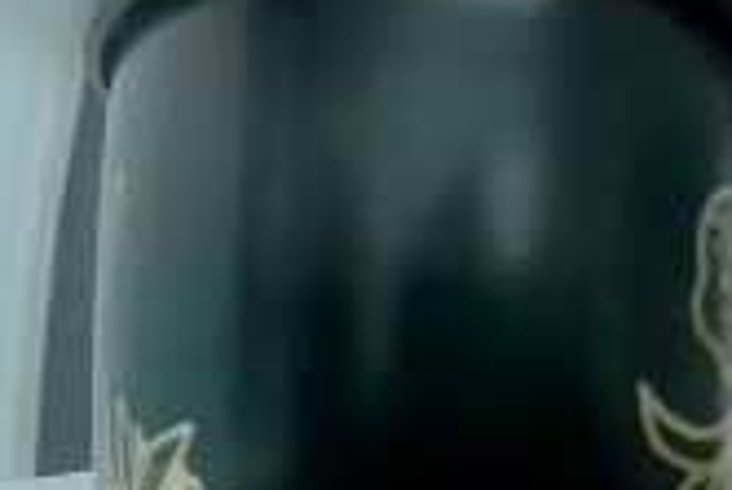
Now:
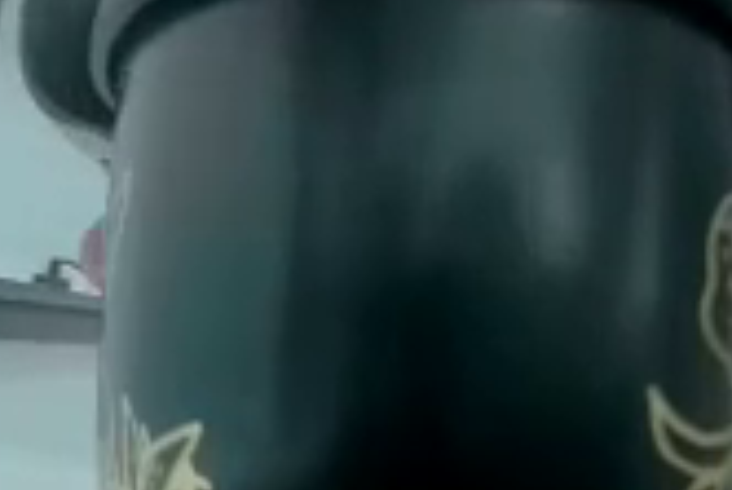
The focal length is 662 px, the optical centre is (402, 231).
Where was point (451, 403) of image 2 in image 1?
moved
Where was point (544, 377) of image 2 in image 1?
moved
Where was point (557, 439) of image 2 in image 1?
moved
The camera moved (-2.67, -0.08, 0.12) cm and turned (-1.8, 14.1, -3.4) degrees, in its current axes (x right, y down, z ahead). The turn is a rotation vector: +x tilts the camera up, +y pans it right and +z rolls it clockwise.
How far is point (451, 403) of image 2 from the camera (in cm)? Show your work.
In image 1: it moved, so can't triangulate
Estimated depth: about 7.9 cm
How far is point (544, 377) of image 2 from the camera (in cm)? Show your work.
In image 1: it moved, so can't triangulate
Estimated depth: about 8.1 cm
